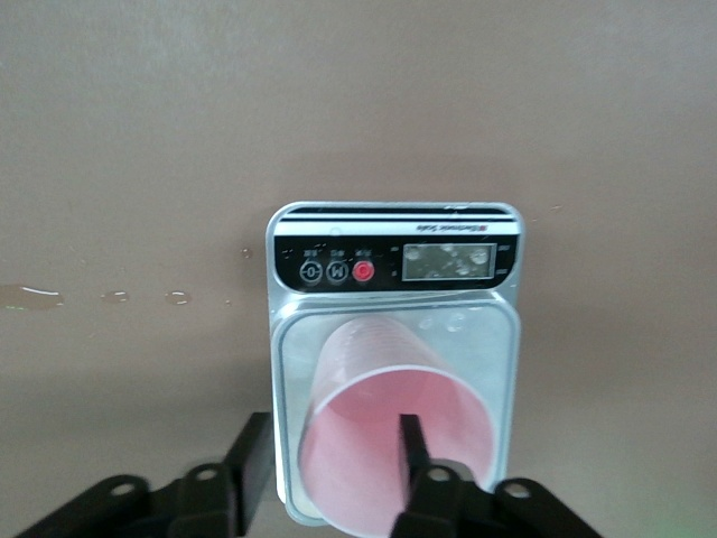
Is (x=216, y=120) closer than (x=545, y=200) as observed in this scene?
Yes

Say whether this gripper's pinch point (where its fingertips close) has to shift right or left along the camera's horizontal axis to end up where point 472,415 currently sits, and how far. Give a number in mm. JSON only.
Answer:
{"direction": "right", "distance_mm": 62}

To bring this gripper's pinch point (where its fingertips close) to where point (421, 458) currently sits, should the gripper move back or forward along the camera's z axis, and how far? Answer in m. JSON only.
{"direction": "back", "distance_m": 0.038}

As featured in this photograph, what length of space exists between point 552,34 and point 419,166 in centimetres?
10.6

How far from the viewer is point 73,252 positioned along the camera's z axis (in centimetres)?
24.1

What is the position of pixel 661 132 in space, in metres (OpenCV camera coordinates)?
(0.190, -0.090, 0.273)

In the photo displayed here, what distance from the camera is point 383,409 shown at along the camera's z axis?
0.250 meters

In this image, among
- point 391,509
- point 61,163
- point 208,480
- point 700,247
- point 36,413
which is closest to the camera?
point 208,480

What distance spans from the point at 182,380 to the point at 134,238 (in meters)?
0.093

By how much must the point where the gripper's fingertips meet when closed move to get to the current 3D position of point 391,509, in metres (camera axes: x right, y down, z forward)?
(0.023, 0.037, 0.018)

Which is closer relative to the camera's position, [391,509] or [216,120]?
[391,509]

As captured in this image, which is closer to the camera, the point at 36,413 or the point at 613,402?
the point at 36,413

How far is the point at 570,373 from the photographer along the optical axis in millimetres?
315

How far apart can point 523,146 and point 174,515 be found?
25.4 centimetres

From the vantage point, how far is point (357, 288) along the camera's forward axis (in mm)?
249

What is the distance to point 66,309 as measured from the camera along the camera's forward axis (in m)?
0.249

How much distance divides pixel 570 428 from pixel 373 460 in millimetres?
198

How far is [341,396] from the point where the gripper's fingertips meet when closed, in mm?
86

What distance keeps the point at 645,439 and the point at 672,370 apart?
0.205ft

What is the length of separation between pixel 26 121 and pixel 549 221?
30.1cm

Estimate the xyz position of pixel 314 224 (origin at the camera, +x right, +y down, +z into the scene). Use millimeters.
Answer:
(-26, -27, 236)

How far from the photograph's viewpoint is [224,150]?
23.8cm

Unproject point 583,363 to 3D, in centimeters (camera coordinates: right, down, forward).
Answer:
(16.1, 6.5, 31.4)

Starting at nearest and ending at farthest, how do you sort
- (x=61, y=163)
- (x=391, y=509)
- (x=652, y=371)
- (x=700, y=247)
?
(x=391, y=509)
(x=61, y=163)
(x=700, y=247)
(x=652, y=371)

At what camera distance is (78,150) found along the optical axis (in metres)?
0.227

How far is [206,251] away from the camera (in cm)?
25.2

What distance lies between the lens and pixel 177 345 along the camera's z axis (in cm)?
26.6
